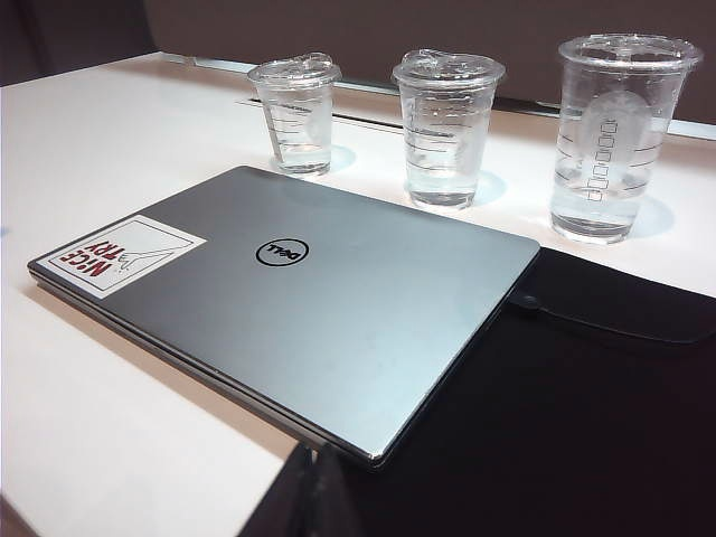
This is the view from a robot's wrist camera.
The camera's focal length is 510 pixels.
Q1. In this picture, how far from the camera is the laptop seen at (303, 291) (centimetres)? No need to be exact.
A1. 34 centimetres

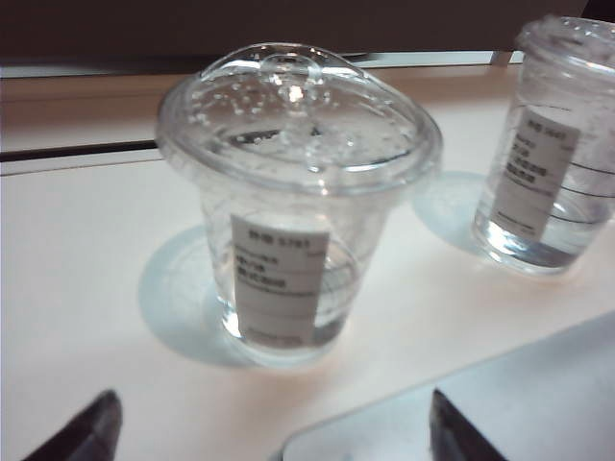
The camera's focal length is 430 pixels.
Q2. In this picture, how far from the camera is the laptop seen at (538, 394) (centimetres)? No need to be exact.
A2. 18 centimetres

